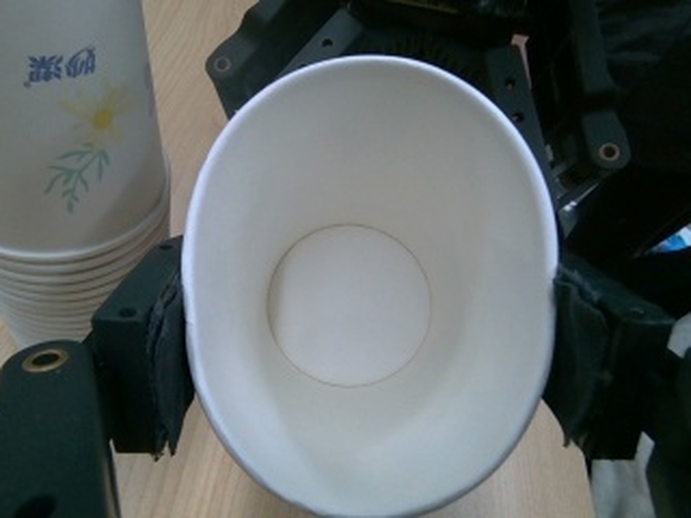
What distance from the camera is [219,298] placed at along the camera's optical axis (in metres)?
0.092

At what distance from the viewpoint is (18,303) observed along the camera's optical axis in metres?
0.152

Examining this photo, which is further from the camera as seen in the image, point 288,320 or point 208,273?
point 288,320

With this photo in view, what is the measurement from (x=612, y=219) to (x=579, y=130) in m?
0.348

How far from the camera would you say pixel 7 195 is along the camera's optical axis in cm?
11.6

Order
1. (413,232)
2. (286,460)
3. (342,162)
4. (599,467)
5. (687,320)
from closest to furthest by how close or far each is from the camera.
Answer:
(286,460) < (342,162) < (413,232) < (599,467) < (687,320)

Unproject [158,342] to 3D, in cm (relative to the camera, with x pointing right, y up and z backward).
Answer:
(-2.9, -1.3, -7.1)

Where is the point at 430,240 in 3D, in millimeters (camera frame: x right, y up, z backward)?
(22, 5, -126)

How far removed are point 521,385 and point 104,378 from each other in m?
0.070

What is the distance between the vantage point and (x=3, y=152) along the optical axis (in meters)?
0.107

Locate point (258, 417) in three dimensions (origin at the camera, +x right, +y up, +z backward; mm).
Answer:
(-17, -30, -89)

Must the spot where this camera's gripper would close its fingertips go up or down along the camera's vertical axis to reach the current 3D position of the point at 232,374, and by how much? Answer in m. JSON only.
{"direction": "down", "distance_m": 0.020}

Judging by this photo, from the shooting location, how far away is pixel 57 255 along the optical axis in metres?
0.134

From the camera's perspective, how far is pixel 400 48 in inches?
5.62

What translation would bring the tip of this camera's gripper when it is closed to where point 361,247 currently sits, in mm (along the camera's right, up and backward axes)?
(4, 6, -32)

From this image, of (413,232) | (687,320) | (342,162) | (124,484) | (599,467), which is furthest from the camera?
(687,320)

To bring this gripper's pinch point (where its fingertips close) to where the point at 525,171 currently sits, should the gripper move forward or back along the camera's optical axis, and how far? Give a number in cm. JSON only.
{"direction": "back", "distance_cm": 2.3}

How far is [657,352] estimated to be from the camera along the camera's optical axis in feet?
0.243

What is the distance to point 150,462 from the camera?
19.2cm

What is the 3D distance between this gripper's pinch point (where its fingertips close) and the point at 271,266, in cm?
3.3

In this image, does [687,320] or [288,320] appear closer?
[288,320]

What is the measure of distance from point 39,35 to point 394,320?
0.112m

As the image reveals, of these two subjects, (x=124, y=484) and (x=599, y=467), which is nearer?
(x=124, y=484)

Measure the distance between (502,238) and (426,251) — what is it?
0.037 metres

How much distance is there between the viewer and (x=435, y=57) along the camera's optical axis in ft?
0.465
